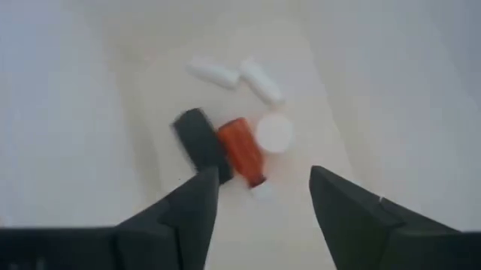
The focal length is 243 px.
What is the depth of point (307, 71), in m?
0.334
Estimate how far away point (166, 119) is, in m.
0.332
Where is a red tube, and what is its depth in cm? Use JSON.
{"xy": [243, 153], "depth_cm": 29.0}
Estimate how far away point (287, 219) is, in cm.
31.7
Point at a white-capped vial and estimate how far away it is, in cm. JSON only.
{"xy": [274, 133], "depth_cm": 27.3}
